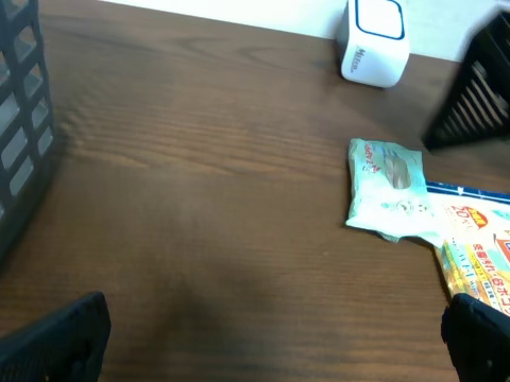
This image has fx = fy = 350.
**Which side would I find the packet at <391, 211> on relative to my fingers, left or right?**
Right

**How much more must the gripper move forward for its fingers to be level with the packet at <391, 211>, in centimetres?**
Around 18 centimeters

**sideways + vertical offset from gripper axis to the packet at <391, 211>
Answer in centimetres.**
10 centimeters right, 7 centimeters down

